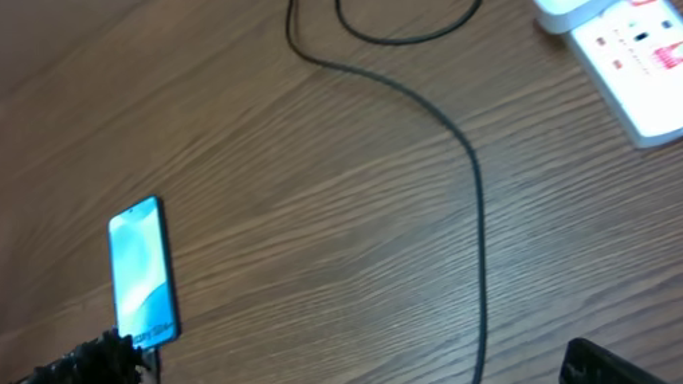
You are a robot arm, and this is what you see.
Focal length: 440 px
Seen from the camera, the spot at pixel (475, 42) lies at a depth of 15.1 inches.
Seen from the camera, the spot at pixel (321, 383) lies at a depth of 13.9 inches.
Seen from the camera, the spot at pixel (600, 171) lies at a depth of 12.4 inches.
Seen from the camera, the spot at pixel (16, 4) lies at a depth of 22.7 inches.
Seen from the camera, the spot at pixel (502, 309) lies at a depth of 12.4 inches.
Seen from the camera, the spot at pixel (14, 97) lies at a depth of 26.5 inches.
